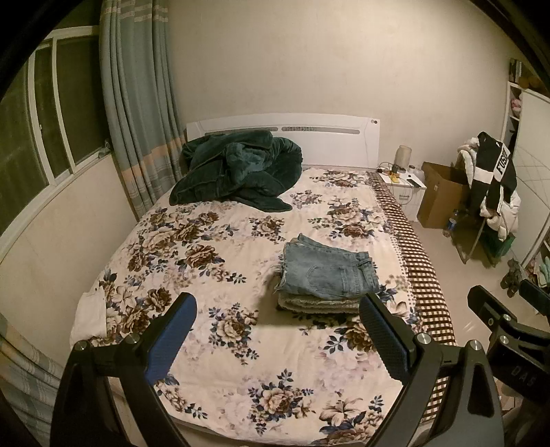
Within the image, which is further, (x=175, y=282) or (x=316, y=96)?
(x=316, y=96)

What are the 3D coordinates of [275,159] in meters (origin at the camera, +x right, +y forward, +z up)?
(0.001, 1.528, 0.540)

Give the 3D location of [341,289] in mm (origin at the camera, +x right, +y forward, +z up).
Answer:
(194, 580, -170)

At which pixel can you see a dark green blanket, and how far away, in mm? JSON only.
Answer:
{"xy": [237, 172], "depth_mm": 1226}

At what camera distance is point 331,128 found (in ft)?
5.341

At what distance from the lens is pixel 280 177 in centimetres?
147.0

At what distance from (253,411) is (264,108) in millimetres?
1992

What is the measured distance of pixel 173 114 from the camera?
1.582m

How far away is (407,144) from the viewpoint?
1587 mm

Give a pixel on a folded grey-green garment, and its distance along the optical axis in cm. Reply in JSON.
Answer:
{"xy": [316, 304], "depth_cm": 60.2}

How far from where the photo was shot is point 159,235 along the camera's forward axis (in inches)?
42.83

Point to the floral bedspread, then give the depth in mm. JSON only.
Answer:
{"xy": [213, 261], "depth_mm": 930}

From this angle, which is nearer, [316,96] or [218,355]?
[218,355]

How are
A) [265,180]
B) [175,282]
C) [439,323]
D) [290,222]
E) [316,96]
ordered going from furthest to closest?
[316,96]
[265,180]
[290,222]
[175,282]
[439,323]

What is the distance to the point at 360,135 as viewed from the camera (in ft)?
5.290

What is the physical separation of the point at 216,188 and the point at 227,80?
1.074m

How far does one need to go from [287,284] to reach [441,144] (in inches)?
83.77

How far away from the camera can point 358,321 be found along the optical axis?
0.660 m

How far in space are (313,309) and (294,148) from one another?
1.392 metres

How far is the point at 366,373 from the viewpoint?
0.514m
